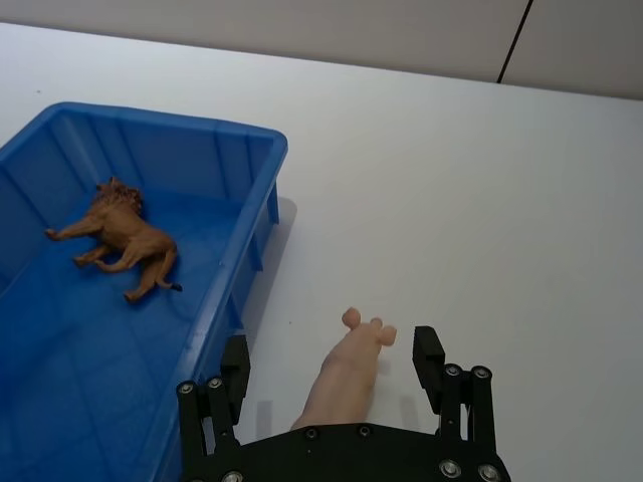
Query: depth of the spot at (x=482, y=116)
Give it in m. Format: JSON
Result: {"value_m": 0.422}
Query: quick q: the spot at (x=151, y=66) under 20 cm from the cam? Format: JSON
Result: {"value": false}
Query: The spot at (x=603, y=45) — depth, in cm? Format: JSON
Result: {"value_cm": 42.1}
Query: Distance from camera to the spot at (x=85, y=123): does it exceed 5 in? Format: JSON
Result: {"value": true}
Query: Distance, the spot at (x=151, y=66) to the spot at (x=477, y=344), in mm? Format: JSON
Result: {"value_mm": 453}
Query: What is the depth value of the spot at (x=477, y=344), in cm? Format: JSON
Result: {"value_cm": 26.0}
